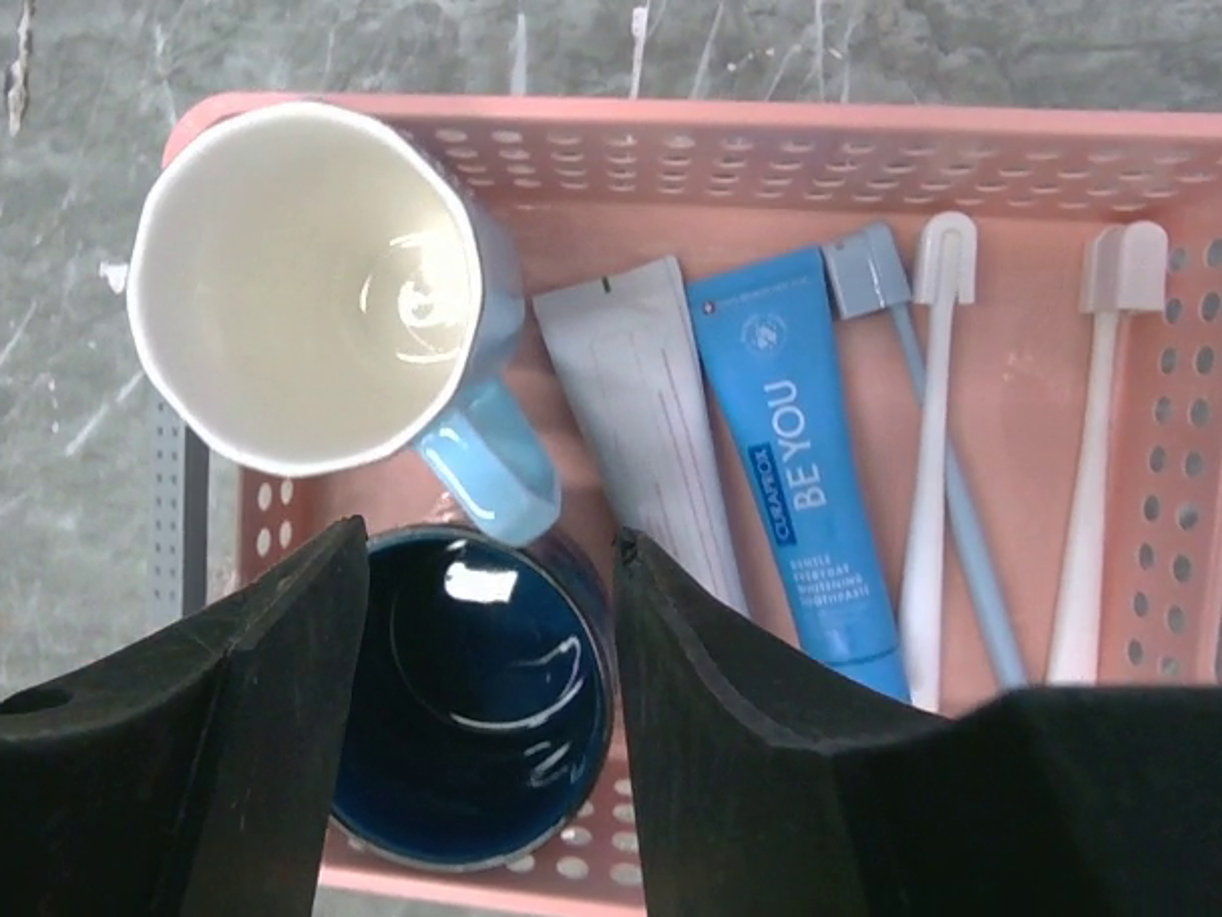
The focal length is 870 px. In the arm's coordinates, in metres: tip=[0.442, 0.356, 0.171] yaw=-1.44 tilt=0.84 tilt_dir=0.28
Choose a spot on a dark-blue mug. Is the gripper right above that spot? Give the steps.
Dark-blue mug: pixel (481, 704)
Going straight down, the gripper lands at: (534, 500)
Gap right in the image ≈ -0.028 m
Gap up in the image ≈ -0.076 m
Image right, in the arm's axes = (cos(yaw), sin(yaw)) = (cos(-1.44), sin(-1.44)) = (0.130, -0.991)
Image up, in the arm's axes = (-sin(yaw), cos(yaw)) = (0.991, 0.130)
Move = gap right × image right + gap up × image up = -0.028 × (0.130, -0.991) + (-0.076) × (0.991, 0.130) = (-0.079, 0.018) m
Target = tip + move = (0.442, 0.356) + (-0.079, 0.018) = (0.363, 0.374) m
Distance to move = √((-0.079)² + 0.018²) = 0.081 m
Lined up (within 0.02 m)? 0.081 ≥ 0.02, so no
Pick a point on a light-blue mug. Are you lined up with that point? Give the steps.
Light-blue mug: pixel (328, 304)
Going straight down, the gripper lands at: (534, 500)
Gap right in the image ≈ -0.053 m
Gap up in the image ≈ 0.047 m
Image right, in the arm's axes = (cos(yaw), sin(yaw)) = (cos(-1.44), sin(-1.44)) = (0.130, -0.991)
Image up, in the arm's axes = (-sin(yaw), cos(yaw)) = (0.991, 0.130)
Move = gap right × image right + gap up × image up = -0.053 × (0.130, -0.991) + 0.047 × (0.991, 0.130) = (0.040, 0.059) m
Target = tip + move = (0.442, 0.356) + (0.040, 0.059) = (0.482, 0.415) m
Distance to move = √(0.040² + 0.059²) = 0.071 m
Lined up (within 0.02 m)? 0.071 ≥ 0.02, so no
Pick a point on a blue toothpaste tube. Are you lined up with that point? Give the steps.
Blue toothpaste tube: pixel (760, 304)
Going straight down, the gripper lands at: (534, 500)
Gap right in the image ≈ 0.059 m
Gap up in the image ≈ 0.053 m
Image right, in the arm's axes = (cos(yaw), sin(yaw)) = (cos(-1.44), sin(-1.44)) = (0.130, -0.991)
Image up, in the arm's axes = (-sin(yaw), cos(yaw)) = (0.991, 0.130)
Move = gap right × image right + gap up × image up = 0.059 × (0.130, -0.991) + 0.053 × (0.991, 0.130) = (0.060, -0.052) m
Target = tip + move = (0.442, 0.356) + (0.060, -0.052) = (0.502, 0.304) m
Distance to move = √(0.060² + (-0.052)²) = 0.079 m
Lined up (within 0.02 m)? 0.079 ≥ 0.02, so no
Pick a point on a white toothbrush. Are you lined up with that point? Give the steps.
White toothbrush: pixel (943, 284)
Going straight down, the gripper lands at: (534, 500)
Gap right in the image ≈ 0.113 m
Gap up in the image ≈ 0.058 m
Image right, in the arm's axes = (cos(yaw), sin(yaw)) = (cos(-1.44), sin(-1.44)) = (0.130, -0.991)
Image up, in the arm's axes = (-sin(yaw), cos(yaw)) = (0.991, 0.130)
Move = gap right × image right + gap up × image up = 0.113 × (0.130, -0.991) + 0.058 × (0.991, 0.130) = (0.072, -0.104) m
Target = tip + move = (0.442, 0.356) + (0.072, -0.104) = (0.514, 0.252) m
Distance to move = √(0.072² + (-0.104)²) = 0.126 m
Lined up (within 0.02 m)? 0.126 ≥ 0.02, so no
